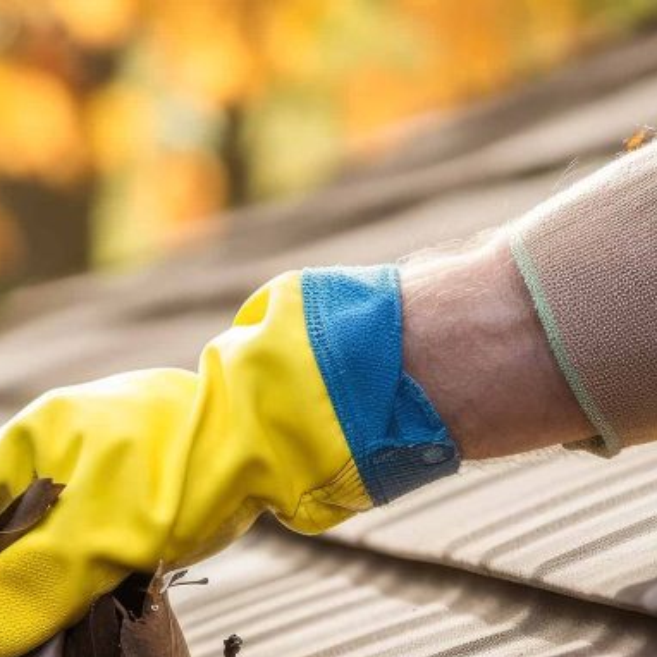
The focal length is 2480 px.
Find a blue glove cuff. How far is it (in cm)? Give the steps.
Pixel: (374, 380)
Edges: (332, 267), (413, 489)
Apparent size = sqrt((413 - 332)^2 + (489 - 267)^2) = 236 px
True size ≈ 8.4 cm
Depth = focal length * true size / apparent size = 2480 * 8.4 / 236 = 88.3 cm
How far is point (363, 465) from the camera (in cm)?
87.9
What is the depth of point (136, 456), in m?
0.890
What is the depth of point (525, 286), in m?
0.864
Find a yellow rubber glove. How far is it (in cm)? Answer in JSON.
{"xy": [124, 480], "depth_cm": 88.7}
